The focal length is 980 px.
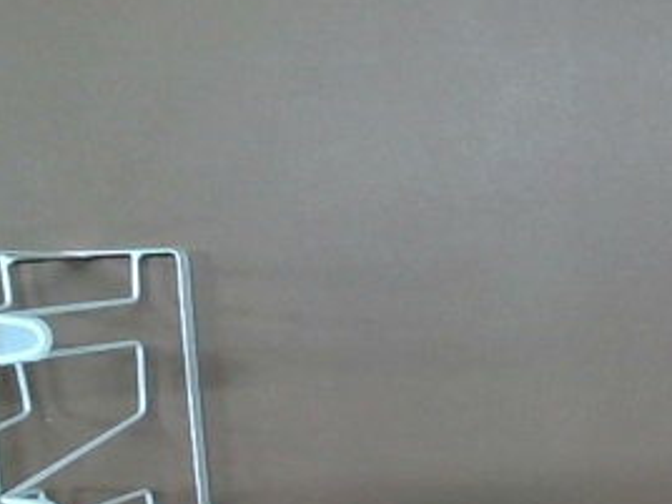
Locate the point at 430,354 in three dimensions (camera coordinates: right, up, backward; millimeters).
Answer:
(54, -59, -557)

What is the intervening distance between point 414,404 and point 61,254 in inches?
8.69

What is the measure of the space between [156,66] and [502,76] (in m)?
0.19

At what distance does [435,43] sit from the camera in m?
0.56

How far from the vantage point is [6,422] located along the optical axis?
0.60 m

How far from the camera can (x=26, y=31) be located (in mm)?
607

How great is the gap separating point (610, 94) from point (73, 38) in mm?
301

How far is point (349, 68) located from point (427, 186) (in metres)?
0.08

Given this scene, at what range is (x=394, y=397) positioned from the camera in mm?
562

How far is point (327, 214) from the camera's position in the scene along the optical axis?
0.57 metres

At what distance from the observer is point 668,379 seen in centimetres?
52.7

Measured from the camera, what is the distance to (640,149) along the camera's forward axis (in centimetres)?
53.1

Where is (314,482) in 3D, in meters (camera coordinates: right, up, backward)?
(-0.013, -0.136, -0.572)

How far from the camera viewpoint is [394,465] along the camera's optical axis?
1.844 feet

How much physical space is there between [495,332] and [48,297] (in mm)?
260

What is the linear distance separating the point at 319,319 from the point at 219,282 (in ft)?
0.20

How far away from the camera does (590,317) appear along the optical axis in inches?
21.15

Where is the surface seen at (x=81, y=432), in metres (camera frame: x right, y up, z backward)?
(-0.148, -0.108, -0.602)
